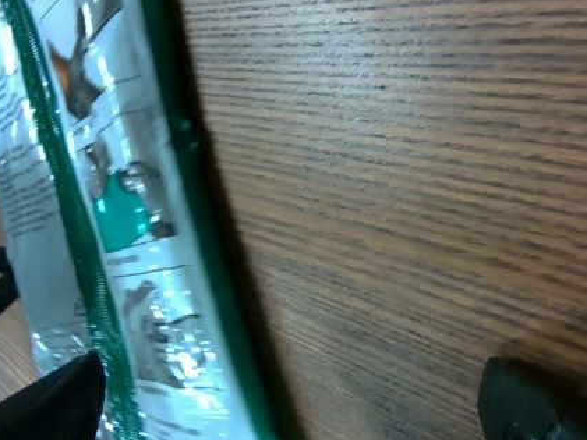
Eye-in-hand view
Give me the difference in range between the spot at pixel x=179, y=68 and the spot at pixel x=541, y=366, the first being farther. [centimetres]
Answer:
About 4.7 cm.
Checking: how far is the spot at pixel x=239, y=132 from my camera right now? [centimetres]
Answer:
About 12.8 cm.
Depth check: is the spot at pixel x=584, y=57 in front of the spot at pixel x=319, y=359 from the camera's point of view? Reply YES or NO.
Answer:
YES.
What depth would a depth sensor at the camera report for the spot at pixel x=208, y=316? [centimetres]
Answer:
About 13.5 cm.
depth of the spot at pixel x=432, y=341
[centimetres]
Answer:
About 10.4 cm.
